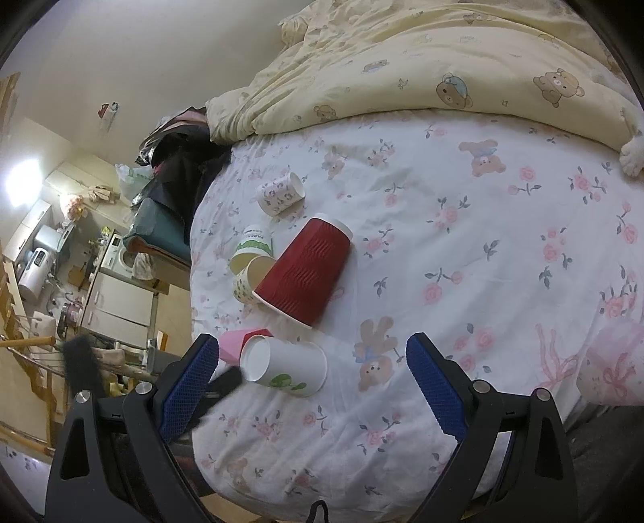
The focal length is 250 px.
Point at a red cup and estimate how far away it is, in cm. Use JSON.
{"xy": [298, 287], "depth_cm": 27.6}
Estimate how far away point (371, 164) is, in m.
0.36
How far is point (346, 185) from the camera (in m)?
0.39
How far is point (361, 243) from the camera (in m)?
0.32
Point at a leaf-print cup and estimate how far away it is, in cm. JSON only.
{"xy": [294, 369], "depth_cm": 24.6}
